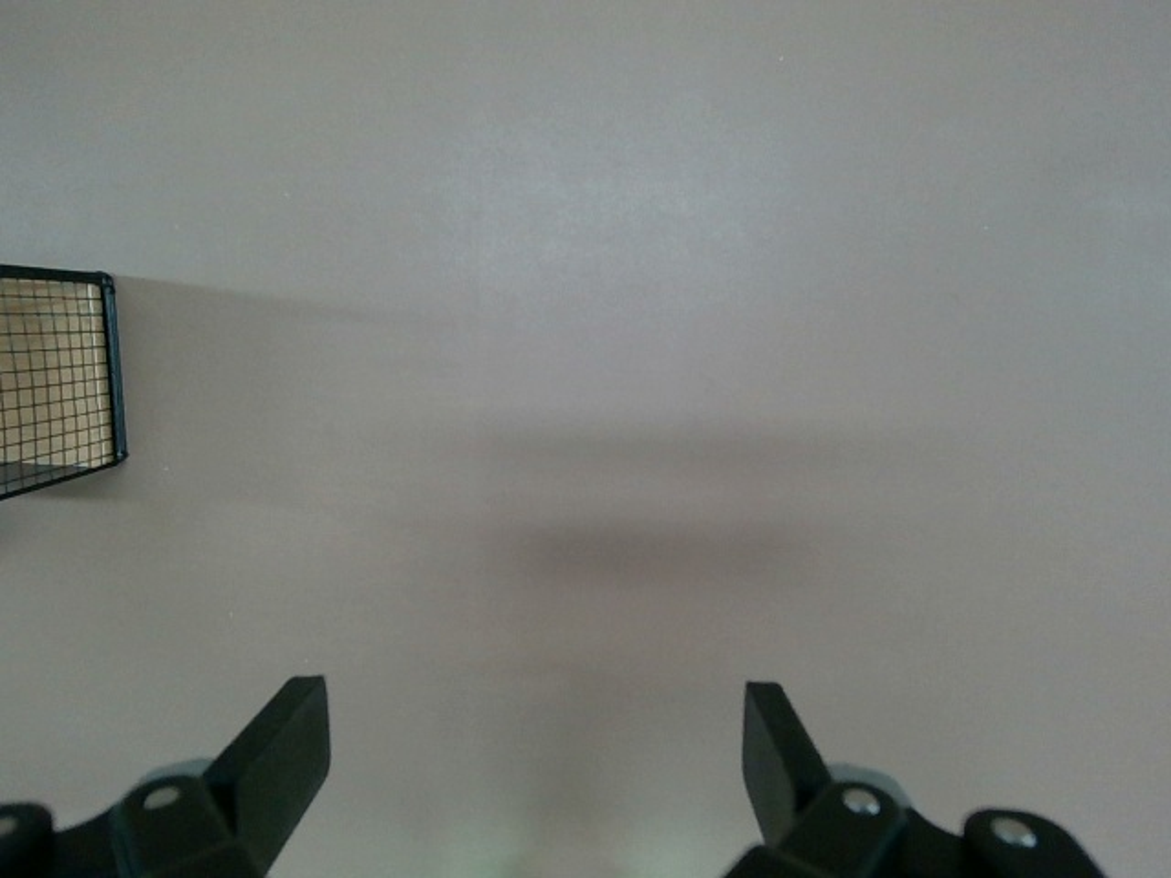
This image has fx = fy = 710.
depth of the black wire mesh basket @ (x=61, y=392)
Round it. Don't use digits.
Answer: Fifty-four centimetres.
